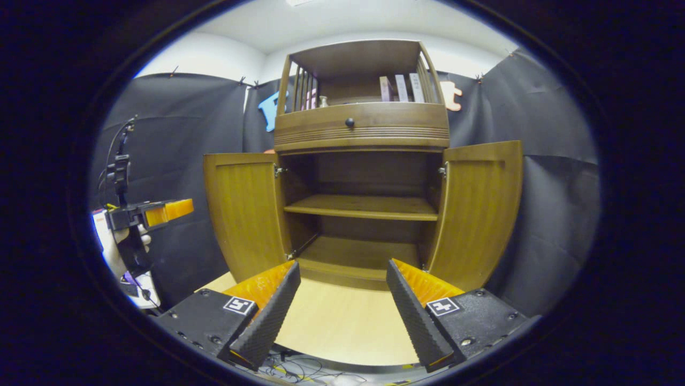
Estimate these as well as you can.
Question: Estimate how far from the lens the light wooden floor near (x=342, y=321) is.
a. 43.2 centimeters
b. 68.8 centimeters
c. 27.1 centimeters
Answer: a

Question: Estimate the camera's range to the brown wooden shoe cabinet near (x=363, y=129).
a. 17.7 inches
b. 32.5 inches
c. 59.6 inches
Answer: a

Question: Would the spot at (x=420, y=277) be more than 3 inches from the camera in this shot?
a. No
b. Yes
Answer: b

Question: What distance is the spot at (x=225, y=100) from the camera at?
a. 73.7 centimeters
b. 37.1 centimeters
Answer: a

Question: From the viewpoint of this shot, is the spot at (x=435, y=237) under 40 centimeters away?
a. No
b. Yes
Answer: a

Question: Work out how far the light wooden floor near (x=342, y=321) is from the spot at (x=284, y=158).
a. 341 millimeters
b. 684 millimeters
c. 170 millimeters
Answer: b

